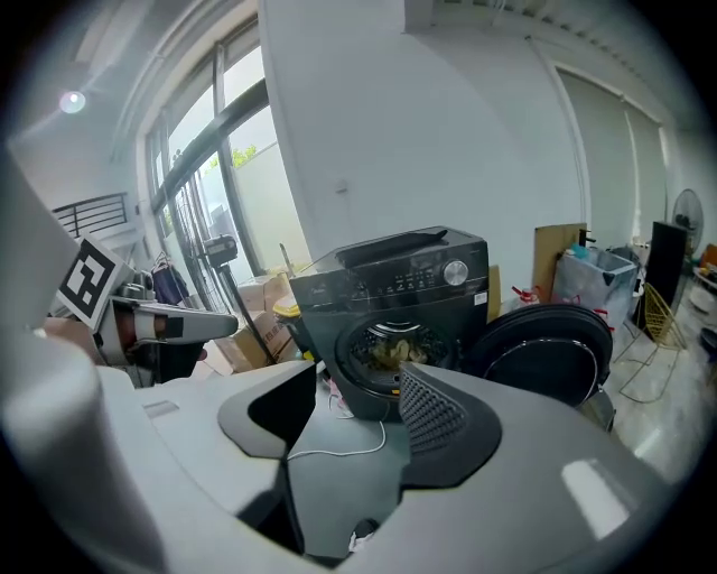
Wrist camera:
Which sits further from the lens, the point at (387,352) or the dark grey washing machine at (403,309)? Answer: point at (387,352)
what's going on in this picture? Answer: a gripper is pointed at a dark front-loading washing machine in a white-walled room, with tall windows and cardboard boxes on the left and assorted clutter on the right.
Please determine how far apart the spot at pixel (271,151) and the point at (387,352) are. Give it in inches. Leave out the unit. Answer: 77.9
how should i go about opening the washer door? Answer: grip the edge of the round door and swing it open gently, after making sure the machine isn't running.
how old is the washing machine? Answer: can't tell from the photo.
